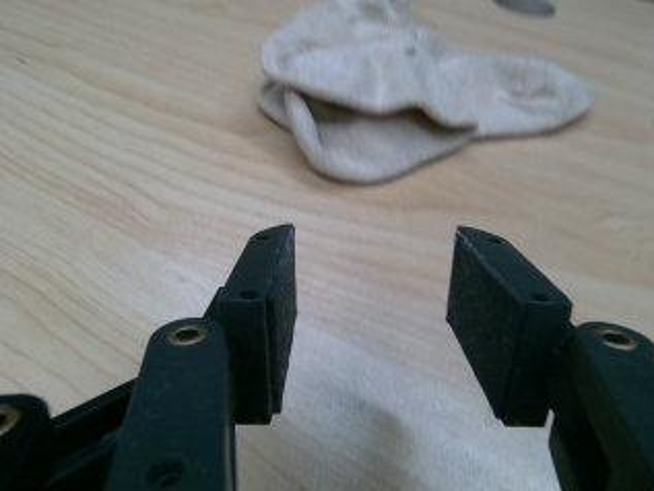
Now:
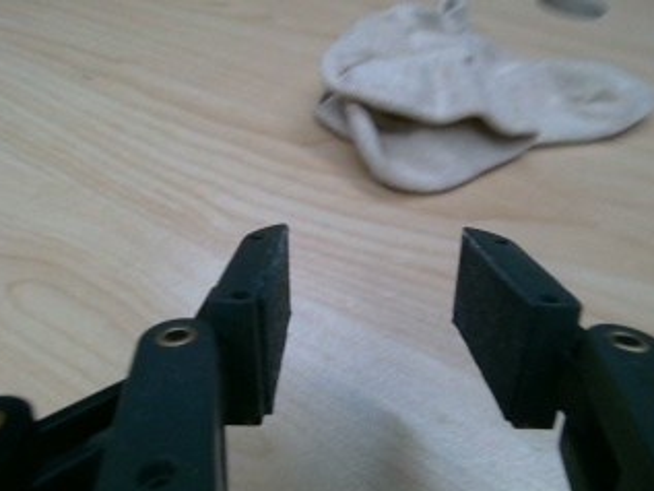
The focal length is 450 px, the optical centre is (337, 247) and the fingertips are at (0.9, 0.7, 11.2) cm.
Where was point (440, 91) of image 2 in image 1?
[380, 82]
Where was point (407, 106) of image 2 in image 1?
[346, 96]
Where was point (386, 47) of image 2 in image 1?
[327, 36]
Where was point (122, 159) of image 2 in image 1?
[51, 146]
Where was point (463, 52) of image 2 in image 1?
[405, 43]
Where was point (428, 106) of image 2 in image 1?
[367, 96]
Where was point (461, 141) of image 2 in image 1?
[401, 132]
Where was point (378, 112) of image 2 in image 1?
[317, 101]
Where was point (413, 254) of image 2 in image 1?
[346, 244]
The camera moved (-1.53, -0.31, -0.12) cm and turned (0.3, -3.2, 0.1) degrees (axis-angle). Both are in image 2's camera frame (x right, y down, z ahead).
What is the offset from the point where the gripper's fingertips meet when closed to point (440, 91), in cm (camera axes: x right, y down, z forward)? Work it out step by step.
Same point in image 1: (380, 82)
Lens distortion: small
With the camera's turn undone = (380, 82) rotated by (-0.3, 3.2, -0.1) degrees = (405, 83)
Disparity in x = 405 - 440 = -35 px
Pixels from centre = 405 - 337 = 68 px
Depth = (focal length * move right - pixels from centre * move ahead) / disparity = (450 * (-1.53) - 68 * (-0.12)) / (-35) = (-688.5 - (-8.16)) / (-35) = -680.34 / (-35) = 19.4 cm
Right of the camera = (x - centre x) * depth / focal length = (440 - 337) * 19.4 / 450 = 4.4 cm
Down from the camera = (y - centre y) * depth / focal length = (91 - 247) * 19.4 / 450 = -6.7 cm
From the fingertips = (right, down, depth) - fingertips = (4.4, -6.7, 19.4) - (0.9, 0.7, 11.2) = (3.5, -7.4, 8.2) cm
Between the fingers? no
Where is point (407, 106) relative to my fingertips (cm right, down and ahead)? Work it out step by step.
Same point in image 1: (346, 96)
Lens distortion: small
With the camera's turn undone = (346, 96) rotated by (-0.3, 3.2, -0.1) degrees = (371, 98)
Disparity in x = 371 - 407 = -36 px
Pixels from centre = 371 - 337 = 34 px
Depth = (focal length * move right - pixels from centre * move ahead) / disparity = (450 * (-1.53) - 34 * (-0.12)) / (-36) = (-688.5 - (-4.08)) / (-36) = -684.42 / (-36) = 19.0 cm
Right of the camera = (x - centre x) * depth / focal length = (407 - 337) * 19.0 / 450 = 3.0 cm
Down from the camera = (y - centre y) * depth / focal length = (106 - 247) * 19.0 / 450 = -6.0 cm
From the fingertips = (right, down, depth) - fingertips = (3.0, -6.0, 19.0) - (0.9, 0.7, 11.2) = (2.1, -6.7, 7.8) cm
Between the fingers? no
